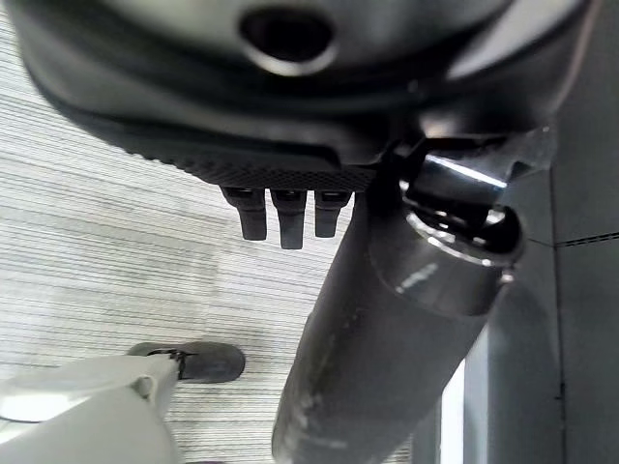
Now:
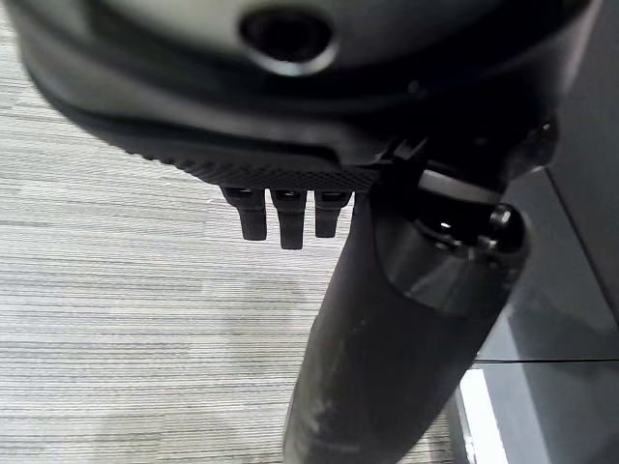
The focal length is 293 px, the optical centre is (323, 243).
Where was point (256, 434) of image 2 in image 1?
[246, 259]
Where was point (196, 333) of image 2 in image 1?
hidden
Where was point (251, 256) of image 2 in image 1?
hidden
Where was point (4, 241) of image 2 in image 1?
[10, 49]
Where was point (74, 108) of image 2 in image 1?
on the gripper
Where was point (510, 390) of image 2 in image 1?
hidden
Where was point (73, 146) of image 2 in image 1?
out of view
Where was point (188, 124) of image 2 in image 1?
on the gripper
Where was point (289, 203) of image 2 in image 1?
on the gripper
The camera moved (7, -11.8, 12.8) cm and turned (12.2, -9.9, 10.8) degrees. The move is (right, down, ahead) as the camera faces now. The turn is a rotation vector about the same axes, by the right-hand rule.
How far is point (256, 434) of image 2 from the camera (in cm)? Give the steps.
Match in image 1: (246, 259)
Lens distortion: small
Corrected for the turn = (246, 259) rotated by (-12.2, 9.9, -10.8) degrees = (307, 331)
Disparity in y = 331 - 434 = -103 px
Pixels from centre = 331 - 243 = 88 px
Depth = (focal length × move down - pixels from centre × move ahead) / disparity = (293 × (-11.8) - 88 × 12.8) / (-103) = (-3457.4 - 1126.4) / (-103) = -4583.8 / (-103) = 44.5 cm
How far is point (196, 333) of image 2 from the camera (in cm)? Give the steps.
Match in image 1: hidden, so can't triangulate
Depth by eye ≈ 49.7 cm
